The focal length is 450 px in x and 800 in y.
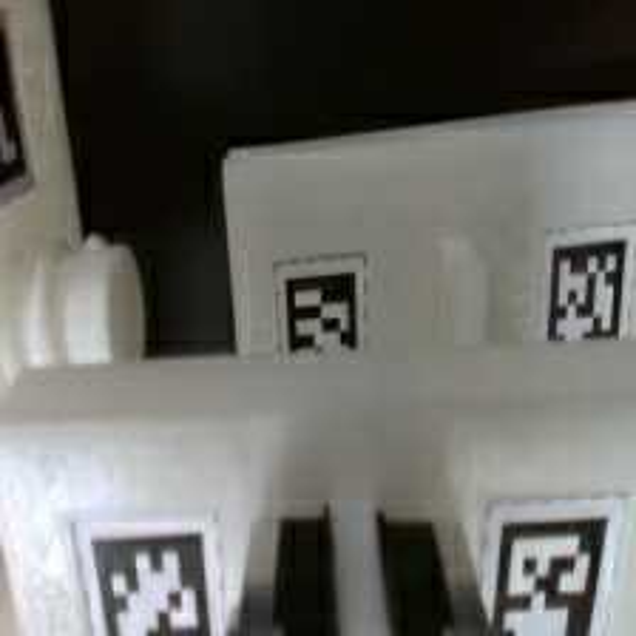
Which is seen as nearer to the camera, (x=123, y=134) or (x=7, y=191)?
(x=7, y=191)

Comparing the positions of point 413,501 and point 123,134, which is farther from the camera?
point 123,134

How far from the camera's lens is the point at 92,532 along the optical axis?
74mm

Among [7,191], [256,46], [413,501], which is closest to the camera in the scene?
[413,501]

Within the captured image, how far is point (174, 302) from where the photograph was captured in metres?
0.14

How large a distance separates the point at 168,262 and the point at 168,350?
0.02 meters

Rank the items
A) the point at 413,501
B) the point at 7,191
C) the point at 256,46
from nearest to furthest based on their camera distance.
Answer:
the point at 413,501
the point at 7,191
the point at 256,46

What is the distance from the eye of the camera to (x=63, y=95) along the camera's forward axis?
0.13 metres

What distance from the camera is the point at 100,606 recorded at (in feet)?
0.25

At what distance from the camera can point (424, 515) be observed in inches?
2.96

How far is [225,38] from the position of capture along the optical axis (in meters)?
0.12

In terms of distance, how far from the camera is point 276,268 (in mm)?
127

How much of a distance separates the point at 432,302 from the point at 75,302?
9.1cm

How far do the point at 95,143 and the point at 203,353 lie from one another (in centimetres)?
4.7

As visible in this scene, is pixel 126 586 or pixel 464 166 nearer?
pixel 126 586

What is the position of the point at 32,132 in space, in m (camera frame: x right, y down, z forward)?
(-0.073, -0.026, 0.114)

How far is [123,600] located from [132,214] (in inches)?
3.06

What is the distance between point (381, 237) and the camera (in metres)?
0.12

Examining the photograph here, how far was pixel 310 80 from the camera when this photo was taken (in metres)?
0.13

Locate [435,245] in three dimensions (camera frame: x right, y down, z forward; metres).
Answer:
(0.031, -0.011, 0.125)

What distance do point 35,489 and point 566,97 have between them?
137 mm

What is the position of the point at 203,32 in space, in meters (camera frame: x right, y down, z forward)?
(-0.033, -0.044, 0.125)
